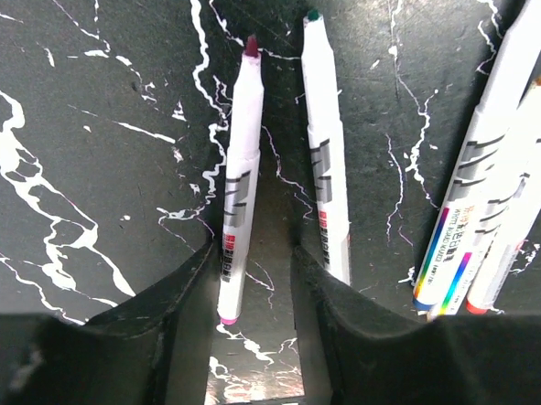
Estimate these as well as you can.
depth at pixel (64, 175) (m)	0.120
pixel (116, 226) observed depth (m)	0.138
estimated 3D distance, pixel (372, 113) to pixel (64, 175) (m)	0.103
distance between pixel (319, 256) and pixel (446, 8) (m)	0.097
pixel (446, 8) distance from lens (m)	0.086
distance camera to pixel (319, 256) (m)	0.150
